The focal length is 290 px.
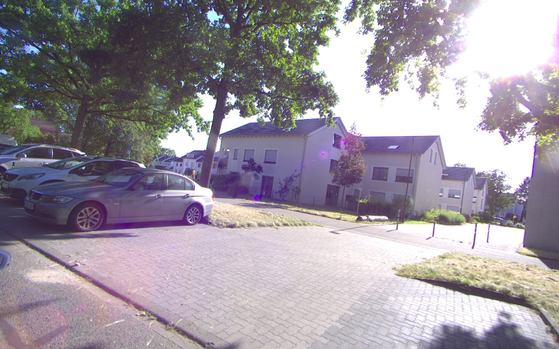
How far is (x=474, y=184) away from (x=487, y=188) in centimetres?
1708

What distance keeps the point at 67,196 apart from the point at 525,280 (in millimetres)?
9509

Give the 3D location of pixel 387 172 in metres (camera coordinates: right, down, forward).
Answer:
(13.87, -1.23, 37.29)

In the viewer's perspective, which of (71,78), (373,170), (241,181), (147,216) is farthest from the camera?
(373,170)

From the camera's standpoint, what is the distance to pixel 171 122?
21.5 m

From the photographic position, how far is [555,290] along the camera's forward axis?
5460 mm

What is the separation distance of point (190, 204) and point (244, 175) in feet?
90.1

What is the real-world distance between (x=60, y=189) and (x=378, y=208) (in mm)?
21245

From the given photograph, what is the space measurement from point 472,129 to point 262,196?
22.5 m

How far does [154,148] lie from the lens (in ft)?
157

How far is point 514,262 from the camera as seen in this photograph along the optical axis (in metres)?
8.79

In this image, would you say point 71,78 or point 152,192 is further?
point 71,78

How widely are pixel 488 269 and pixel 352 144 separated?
21.9 m

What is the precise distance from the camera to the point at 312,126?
31774 mm

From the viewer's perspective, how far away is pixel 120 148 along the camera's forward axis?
1511 inches

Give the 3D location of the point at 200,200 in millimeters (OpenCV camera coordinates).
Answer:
(-2338, 501, 8380)

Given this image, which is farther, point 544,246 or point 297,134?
point 297,134

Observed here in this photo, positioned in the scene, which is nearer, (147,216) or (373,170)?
(147,216)

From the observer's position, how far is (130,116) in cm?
1980

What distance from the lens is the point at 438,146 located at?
35.5m

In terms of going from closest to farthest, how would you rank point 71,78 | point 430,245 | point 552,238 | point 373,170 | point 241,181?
point 430,245, point 552,238, point 71,78, point 241,181, point 373,170

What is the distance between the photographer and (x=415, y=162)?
31.3m

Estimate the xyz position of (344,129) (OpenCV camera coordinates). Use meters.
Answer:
(7.53, -5.94, 33.77)
